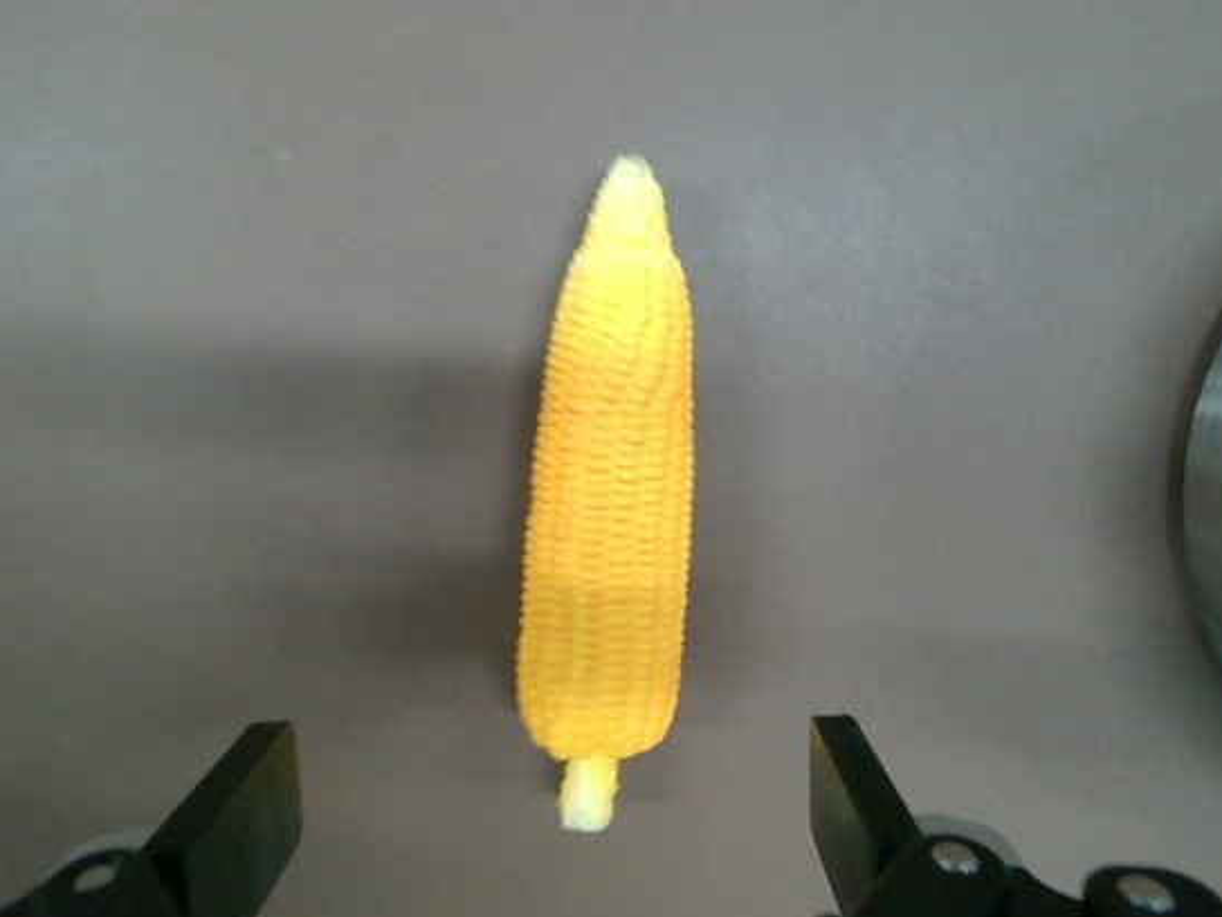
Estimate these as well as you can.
### How about the corn, does it exceed 7 cm across? Answer yes or no.
no

### From the image, estimate how long the corn really is.
roughly 19.4 cm

